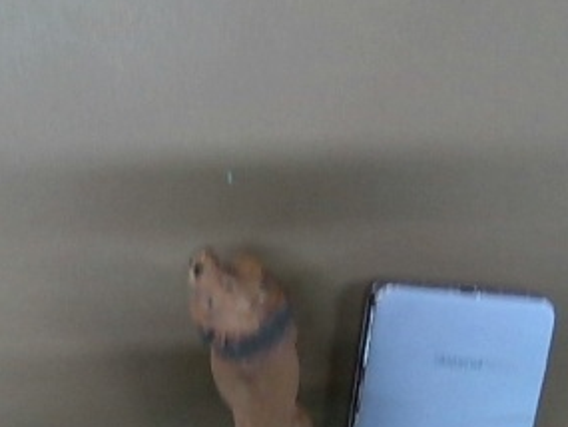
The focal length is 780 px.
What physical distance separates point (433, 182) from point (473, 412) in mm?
99

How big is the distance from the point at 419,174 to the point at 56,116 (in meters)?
0.144

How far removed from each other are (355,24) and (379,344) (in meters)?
0.127

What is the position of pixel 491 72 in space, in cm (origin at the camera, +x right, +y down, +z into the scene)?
(8.0, -5.5, 31.0)

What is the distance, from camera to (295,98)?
0.987 ft

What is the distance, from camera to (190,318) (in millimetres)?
311

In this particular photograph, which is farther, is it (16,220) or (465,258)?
(465,258)

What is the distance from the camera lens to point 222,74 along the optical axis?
0.295 meters

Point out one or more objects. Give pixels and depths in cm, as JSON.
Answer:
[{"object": "lion statue", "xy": [250, 372], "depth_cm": 26.6}]

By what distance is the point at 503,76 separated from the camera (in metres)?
0.311

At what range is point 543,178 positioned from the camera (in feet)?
1.056

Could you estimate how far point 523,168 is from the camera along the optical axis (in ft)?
1.048

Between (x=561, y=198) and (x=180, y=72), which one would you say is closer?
(x=180, y=72)

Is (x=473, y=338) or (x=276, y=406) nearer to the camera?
(x=276, y=406)

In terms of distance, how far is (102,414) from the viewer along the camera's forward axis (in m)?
0.315

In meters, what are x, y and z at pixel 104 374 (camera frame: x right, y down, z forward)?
(-0.074, 0.066, 0.312)

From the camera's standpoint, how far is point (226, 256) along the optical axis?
310 millimetres

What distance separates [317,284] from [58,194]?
0.360ft
